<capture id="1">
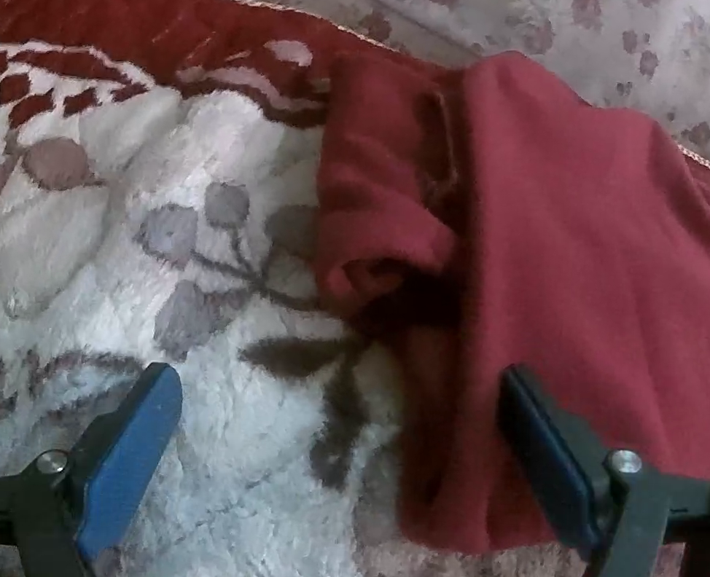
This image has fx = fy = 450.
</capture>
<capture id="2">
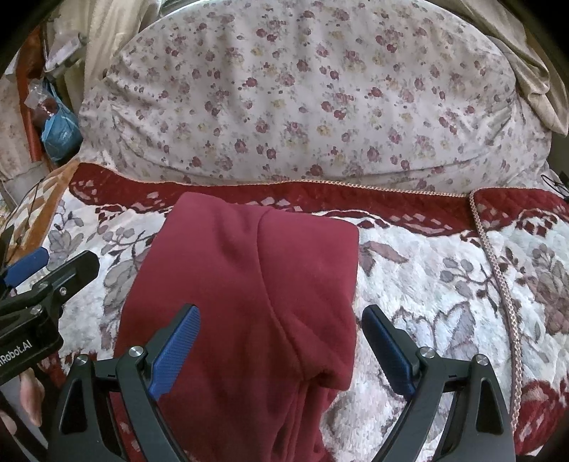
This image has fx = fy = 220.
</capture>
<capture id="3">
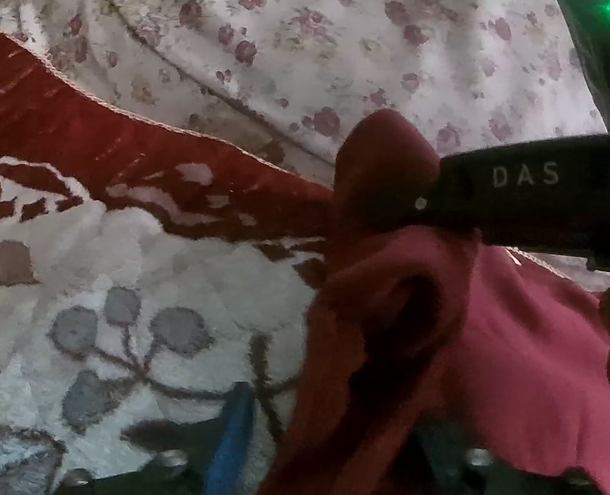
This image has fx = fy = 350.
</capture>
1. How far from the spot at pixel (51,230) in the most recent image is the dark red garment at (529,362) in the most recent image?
About 28.3 cm
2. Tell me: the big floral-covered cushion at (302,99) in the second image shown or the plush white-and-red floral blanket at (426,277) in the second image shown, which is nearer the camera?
The plush white-and-red floral blanket
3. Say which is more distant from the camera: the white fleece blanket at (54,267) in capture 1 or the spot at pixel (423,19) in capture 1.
The spot at pixel (423,19) in capture 1
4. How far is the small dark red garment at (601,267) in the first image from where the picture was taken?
About 13.7 cm
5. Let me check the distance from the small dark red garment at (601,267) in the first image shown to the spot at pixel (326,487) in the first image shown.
About 11.2 cm
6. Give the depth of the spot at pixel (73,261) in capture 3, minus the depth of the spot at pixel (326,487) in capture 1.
2.9 cm
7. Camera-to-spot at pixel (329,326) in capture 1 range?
About 14.3 cm
